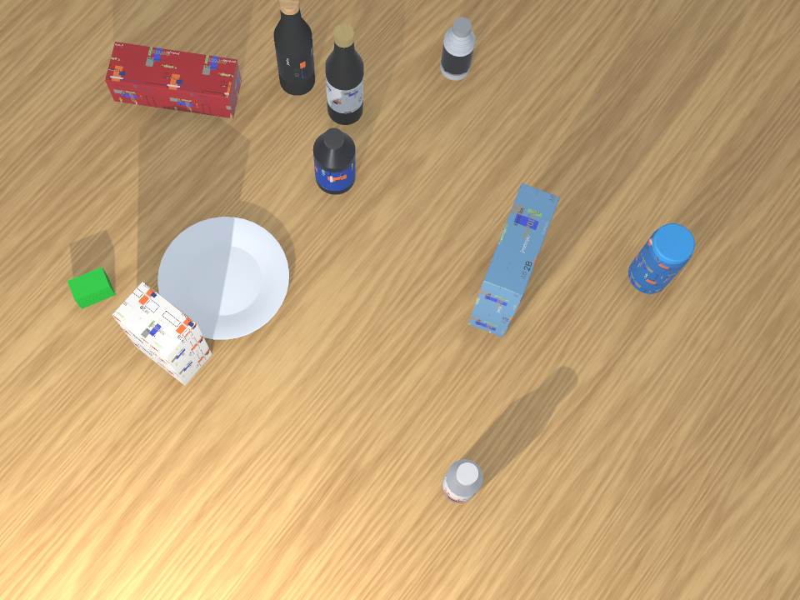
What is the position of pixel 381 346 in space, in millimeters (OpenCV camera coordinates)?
(-29, 72, 1614)

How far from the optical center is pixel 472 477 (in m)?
1.43

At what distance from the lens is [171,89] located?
5.450ft

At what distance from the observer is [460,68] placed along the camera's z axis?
1.73 meters

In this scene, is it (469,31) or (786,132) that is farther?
(786,132)

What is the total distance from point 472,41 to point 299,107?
1.007ft

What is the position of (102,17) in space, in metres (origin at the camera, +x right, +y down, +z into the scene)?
(-0.510, -0.486, 1.777)

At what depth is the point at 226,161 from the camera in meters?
1.70

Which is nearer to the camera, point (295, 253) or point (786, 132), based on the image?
point (295, 253)

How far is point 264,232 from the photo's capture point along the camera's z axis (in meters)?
1.65

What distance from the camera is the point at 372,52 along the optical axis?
1.78 metres

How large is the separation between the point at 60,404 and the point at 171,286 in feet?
0.80

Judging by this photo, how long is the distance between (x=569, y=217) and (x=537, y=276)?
0.12 metres

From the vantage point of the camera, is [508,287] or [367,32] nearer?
[508,287]

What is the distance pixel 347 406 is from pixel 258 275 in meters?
0.25

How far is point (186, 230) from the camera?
1641 mm

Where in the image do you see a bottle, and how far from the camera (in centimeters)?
[334,162], 159.1 centimeters

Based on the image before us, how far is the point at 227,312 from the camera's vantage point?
63.65 inches
